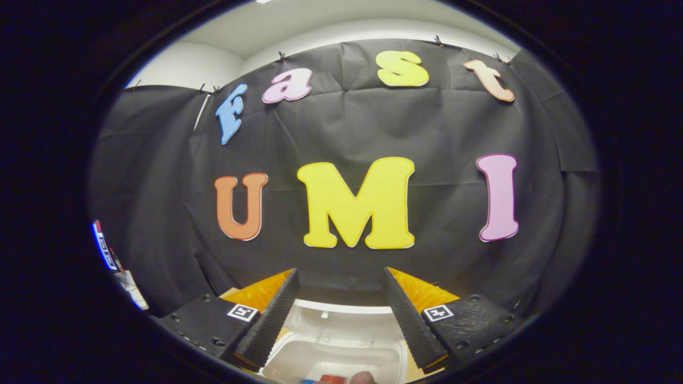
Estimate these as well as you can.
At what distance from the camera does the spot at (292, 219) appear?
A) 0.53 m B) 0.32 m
A)
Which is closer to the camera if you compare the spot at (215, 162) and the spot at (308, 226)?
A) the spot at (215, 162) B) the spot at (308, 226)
B)
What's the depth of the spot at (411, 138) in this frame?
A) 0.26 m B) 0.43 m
B)
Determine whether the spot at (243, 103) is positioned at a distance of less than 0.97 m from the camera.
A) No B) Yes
B)
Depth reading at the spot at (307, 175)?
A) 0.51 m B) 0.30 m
A)
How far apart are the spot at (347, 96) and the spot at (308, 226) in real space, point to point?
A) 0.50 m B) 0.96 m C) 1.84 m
A)
